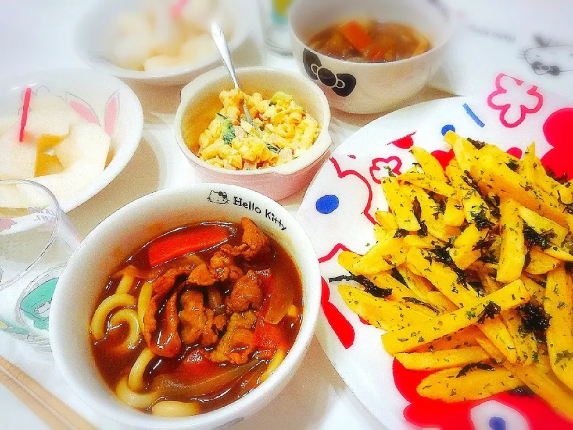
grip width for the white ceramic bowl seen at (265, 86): 11 cm
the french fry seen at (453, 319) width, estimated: 1 cm
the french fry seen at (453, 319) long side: 8 cm
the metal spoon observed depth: 45 cm
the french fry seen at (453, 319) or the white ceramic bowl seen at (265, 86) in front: the french fry
